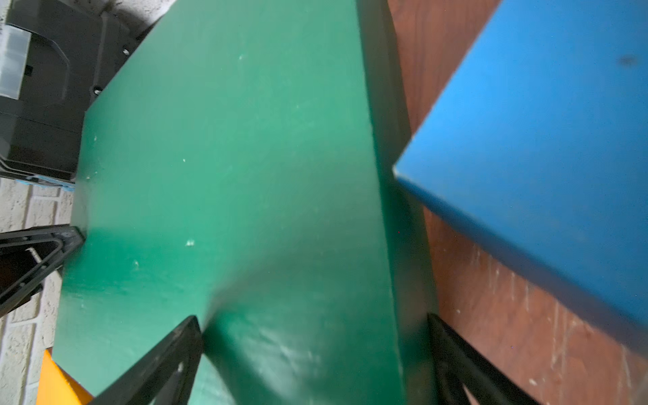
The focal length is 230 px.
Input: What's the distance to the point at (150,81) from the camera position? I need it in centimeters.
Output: 16.2 centimeters.
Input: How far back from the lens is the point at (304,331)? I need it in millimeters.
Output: 73 millimeters.
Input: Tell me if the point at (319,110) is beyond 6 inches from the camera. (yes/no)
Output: No.
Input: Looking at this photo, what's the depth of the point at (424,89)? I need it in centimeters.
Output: 17.0 centimeters.
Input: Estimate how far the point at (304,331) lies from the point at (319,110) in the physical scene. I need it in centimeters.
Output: 6.9 centimeters.
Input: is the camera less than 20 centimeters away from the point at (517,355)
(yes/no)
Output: Yes.
